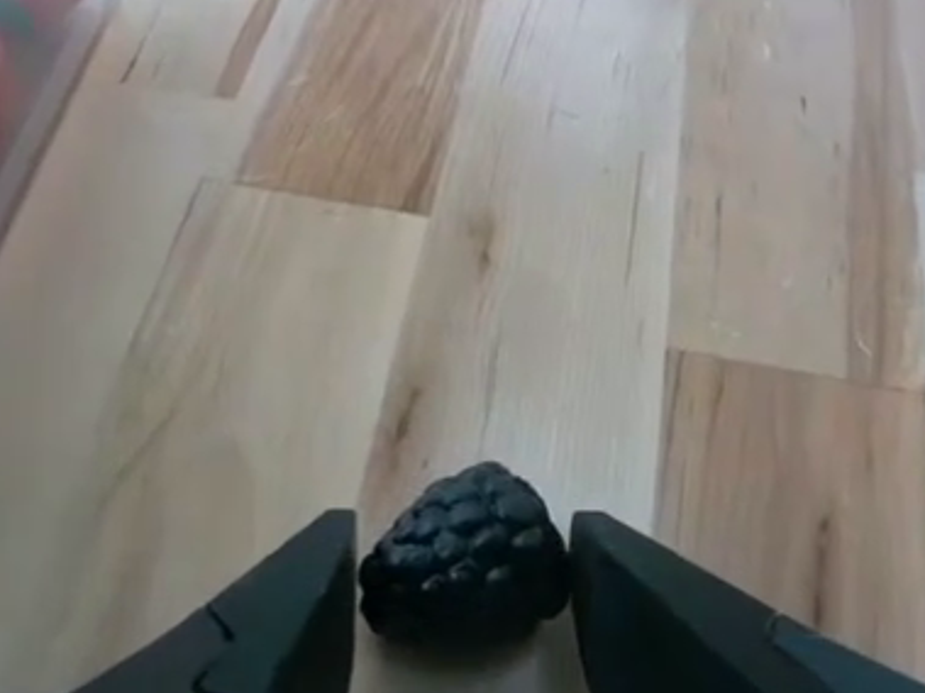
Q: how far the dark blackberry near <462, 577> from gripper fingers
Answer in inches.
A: 0.4 in
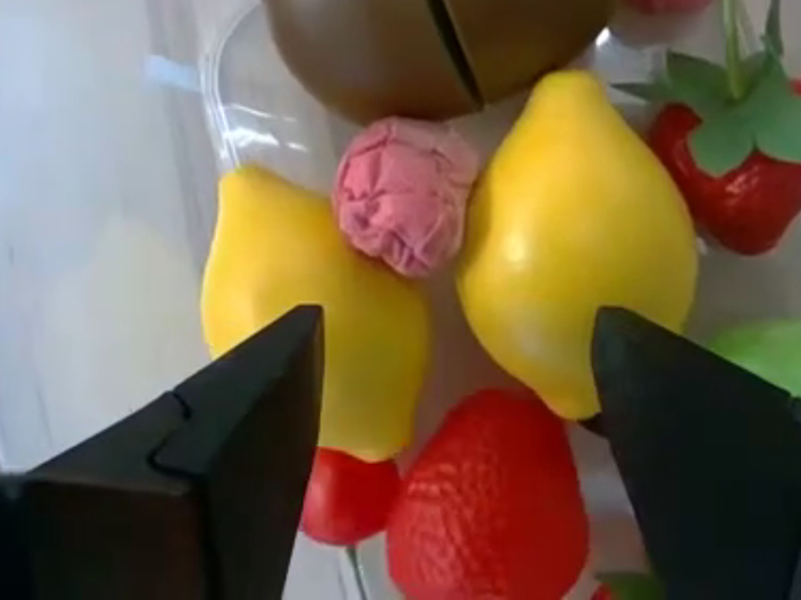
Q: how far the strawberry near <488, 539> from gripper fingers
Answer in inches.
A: 1.5 in
